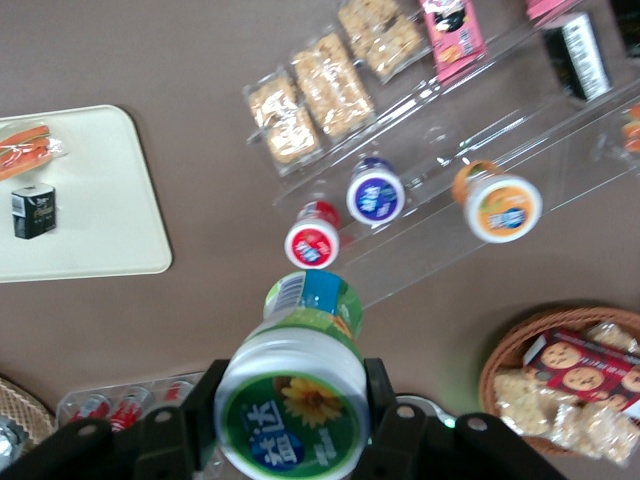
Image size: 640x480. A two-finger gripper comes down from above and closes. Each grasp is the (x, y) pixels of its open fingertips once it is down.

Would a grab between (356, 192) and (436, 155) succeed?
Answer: No

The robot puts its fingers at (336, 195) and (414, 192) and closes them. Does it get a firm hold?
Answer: Yes

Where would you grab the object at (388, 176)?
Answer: [[339, 194], [411, 187]]

